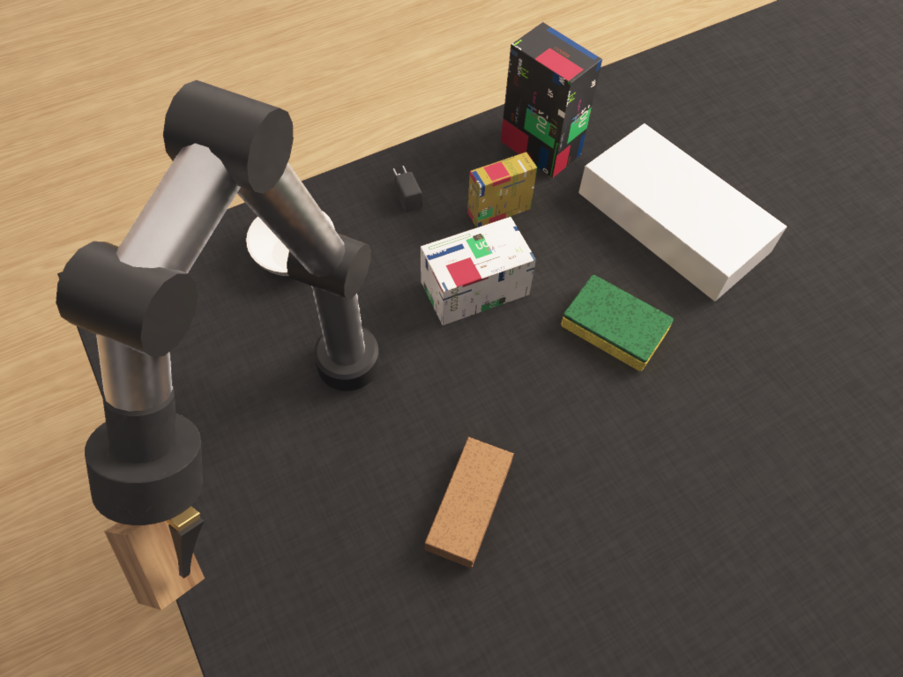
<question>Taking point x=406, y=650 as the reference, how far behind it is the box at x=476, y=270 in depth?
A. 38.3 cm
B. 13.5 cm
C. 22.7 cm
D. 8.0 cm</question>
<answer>B.</answer>
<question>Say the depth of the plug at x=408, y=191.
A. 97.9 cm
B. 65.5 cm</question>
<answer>A.</answer>
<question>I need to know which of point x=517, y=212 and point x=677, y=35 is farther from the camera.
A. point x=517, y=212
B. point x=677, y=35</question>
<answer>B.</answer>
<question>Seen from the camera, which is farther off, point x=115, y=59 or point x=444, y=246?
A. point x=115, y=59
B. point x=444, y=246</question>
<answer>A.</answer>
